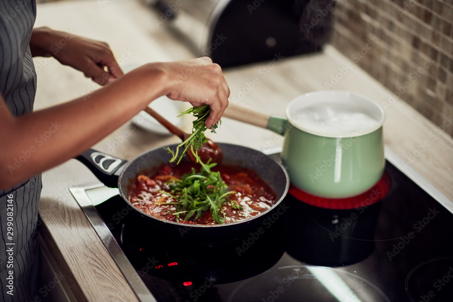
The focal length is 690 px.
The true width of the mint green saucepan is 17.8 centimetres.
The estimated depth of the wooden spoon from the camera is 119.8 centimetres.
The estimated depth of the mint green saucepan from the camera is 110.7 centimetres.
